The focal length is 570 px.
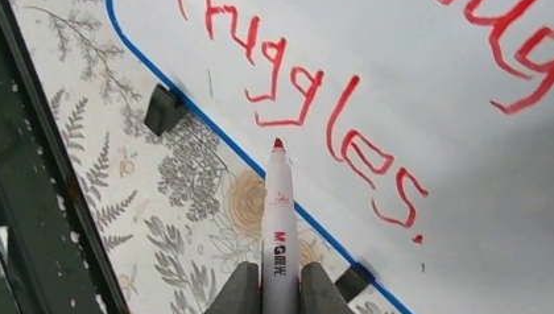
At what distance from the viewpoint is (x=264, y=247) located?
0.497ft

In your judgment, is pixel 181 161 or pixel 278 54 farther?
pixel 181 161

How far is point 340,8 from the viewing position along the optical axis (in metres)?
0.206

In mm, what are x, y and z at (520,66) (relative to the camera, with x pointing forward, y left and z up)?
(166, -70, 26)

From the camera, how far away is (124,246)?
36.2 centimetres

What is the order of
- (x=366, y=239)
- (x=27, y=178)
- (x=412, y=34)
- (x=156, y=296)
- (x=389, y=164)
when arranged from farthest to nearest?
(x=27, y=178), (x=156, y=296), (x=366, y=239), (x=389, y=164), (x=412, y=34)

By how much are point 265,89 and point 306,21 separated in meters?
0.051

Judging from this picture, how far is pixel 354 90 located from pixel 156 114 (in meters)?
0.141

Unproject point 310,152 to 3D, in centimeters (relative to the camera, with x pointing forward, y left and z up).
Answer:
(26.6, -1.6, 0.2)

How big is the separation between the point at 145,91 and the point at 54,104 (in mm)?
70

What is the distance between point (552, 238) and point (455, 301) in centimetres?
6.9

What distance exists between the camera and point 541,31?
15.6cm

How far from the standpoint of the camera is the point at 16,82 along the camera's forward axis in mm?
400

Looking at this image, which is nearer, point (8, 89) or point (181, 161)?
point (181, 161)

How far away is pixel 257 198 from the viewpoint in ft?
1.101

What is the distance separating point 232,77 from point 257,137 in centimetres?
3.4

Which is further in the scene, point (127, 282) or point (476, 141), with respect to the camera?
point (127, 282)

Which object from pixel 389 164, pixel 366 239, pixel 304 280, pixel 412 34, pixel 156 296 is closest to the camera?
pixel 304 280

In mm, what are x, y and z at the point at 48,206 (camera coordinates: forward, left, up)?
(382, 153, -33)

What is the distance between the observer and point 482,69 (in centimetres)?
17.6

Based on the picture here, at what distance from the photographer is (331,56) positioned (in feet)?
0.728

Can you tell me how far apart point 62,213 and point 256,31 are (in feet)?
0.677

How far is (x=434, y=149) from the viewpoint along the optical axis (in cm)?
20.7
